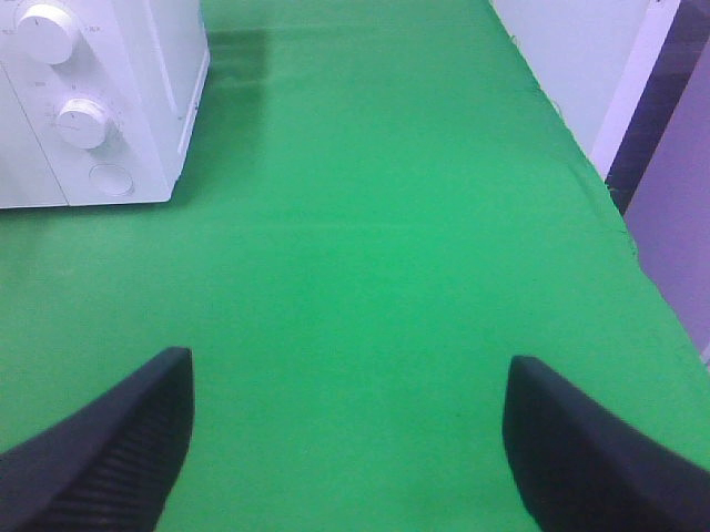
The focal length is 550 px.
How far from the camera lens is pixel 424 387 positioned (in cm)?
39.6

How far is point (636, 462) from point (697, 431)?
36.0 cm

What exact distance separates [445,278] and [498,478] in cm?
16.7

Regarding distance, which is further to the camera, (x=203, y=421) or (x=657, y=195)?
(x=657, y=195)

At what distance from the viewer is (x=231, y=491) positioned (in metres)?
0.35

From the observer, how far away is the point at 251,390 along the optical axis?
15.57 inches

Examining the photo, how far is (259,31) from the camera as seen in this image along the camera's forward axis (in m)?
0.79

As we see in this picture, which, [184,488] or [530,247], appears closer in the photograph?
[184,488]

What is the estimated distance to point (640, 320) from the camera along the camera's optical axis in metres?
0.43

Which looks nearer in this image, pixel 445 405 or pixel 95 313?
pixel 445 405

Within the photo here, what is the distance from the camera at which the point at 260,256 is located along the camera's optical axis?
487mm

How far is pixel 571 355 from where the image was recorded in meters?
0.41

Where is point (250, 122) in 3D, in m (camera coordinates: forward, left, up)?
(0.634, 0.120, 0.140)

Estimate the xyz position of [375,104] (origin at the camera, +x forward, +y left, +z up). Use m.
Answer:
(0.660, -0.024, 0.167)

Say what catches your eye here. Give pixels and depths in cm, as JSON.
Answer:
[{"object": "microwave", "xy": [143, 89], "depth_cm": 45.7}]

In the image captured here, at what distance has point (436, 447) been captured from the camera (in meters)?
0.36

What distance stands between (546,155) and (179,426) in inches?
21.66

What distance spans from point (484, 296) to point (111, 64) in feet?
1.12
